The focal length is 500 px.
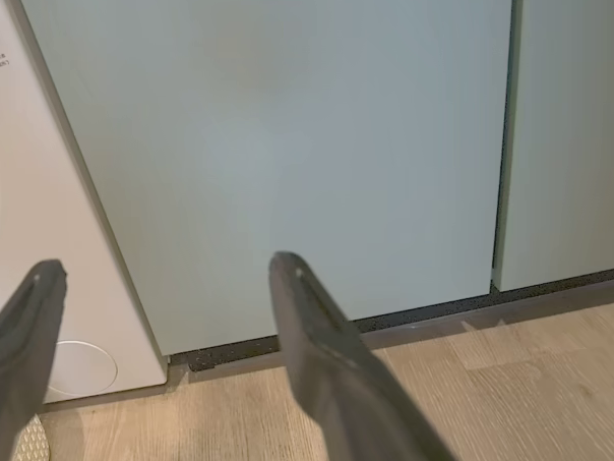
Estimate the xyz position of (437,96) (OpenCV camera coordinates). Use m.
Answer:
(0.121, -0.129, 0.519)

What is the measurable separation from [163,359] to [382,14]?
49.0 centimetres

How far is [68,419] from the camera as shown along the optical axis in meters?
0.659

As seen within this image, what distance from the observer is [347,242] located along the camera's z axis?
23.45 inches

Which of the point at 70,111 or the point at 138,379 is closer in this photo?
the point at 70,111

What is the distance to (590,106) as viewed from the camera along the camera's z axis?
0.570m

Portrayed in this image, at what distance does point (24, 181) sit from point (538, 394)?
63.4cm

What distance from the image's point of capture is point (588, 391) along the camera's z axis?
67.2 centimetres

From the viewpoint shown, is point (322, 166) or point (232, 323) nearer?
point (322, 166)

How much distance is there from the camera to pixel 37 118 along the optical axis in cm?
42.3

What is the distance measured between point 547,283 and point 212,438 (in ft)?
1.496

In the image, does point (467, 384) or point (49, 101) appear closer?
point (49, 101)

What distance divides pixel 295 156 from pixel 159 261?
192 mm

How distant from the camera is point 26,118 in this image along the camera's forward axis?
0.421 metres

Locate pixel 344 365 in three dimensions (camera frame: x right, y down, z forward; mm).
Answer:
(5, 21, 83)

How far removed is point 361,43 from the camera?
1.539 ft

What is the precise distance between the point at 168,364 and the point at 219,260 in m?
0.207

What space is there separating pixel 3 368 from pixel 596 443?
0.678 meters

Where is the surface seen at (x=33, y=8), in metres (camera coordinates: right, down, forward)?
(-0.227, -0.190, 0.372)

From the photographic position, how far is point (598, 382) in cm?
68.2

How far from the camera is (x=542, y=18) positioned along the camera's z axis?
1.649 ft

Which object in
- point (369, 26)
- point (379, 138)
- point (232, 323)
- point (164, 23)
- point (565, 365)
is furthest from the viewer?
point (565, 365)

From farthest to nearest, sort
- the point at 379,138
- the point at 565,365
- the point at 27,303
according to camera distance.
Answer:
the point at 565,365 > the point at 379,138 > the point at 27,303
